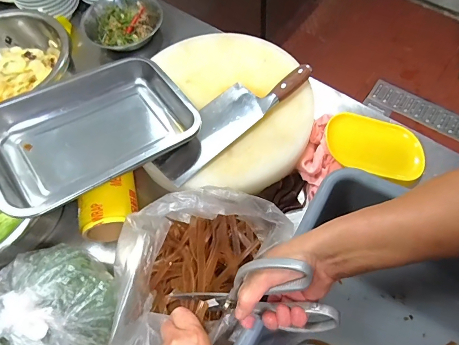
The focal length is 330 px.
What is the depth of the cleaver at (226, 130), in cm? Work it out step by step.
Edge pixels: (159, 184), (301, 64)
Real size ≈ 35.5 cm
Size in pixels = sqrt((301 - 159)^2 + (184 - 64)^2) = 186 px
Distance from the camera = focal length * real size / size in pixels = 330 * 35.5 / 186 = 63.0 cm
